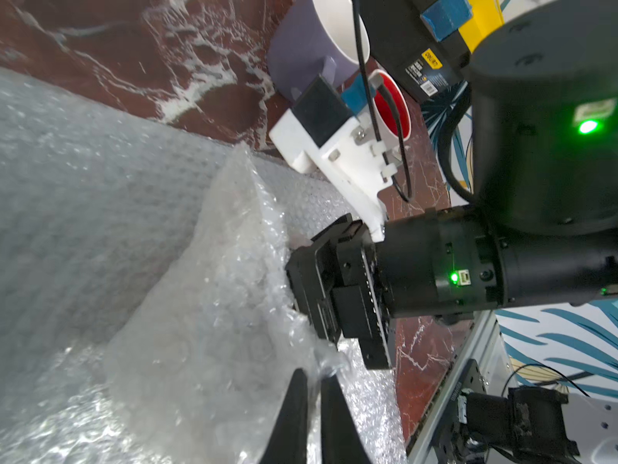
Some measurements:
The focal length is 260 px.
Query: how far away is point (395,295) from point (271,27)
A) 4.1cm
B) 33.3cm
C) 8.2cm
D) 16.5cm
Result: B
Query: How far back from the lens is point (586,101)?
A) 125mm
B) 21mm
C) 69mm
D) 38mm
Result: C
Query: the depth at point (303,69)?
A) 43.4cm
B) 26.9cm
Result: B
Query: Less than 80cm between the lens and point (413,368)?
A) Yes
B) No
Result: A
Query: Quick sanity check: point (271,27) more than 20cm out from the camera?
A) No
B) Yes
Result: B
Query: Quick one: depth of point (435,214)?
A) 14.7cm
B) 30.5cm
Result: A
